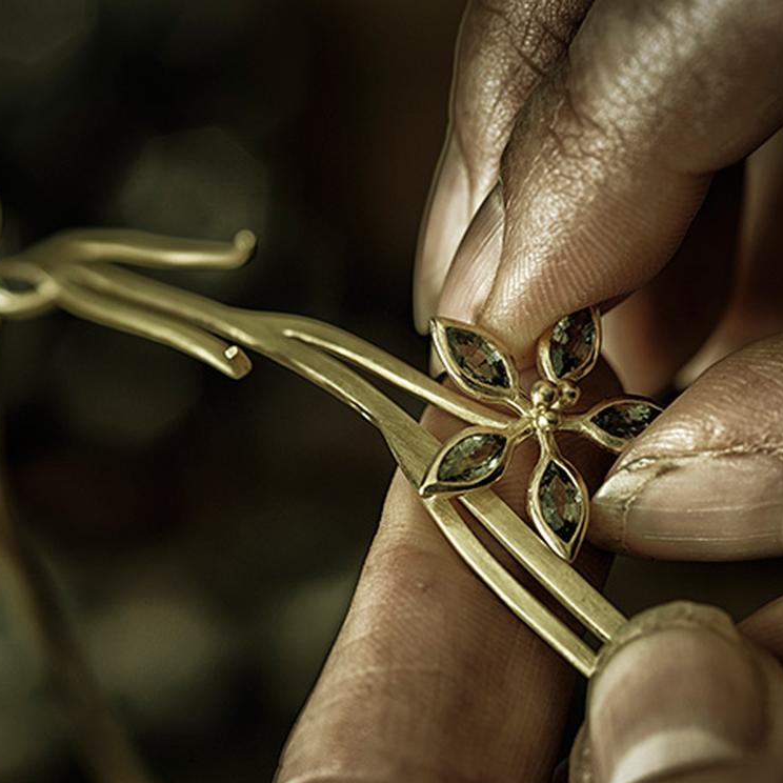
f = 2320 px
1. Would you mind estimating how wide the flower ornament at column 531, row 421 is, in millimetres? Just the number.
21
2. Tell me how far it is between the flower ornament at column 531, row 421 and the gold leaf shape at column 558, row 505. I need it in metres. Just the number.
0.010
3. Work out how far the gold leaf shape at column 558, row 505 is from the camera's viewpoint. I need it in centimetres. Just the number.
20.8
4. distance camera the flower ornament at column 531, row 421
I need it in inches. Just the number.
8.4
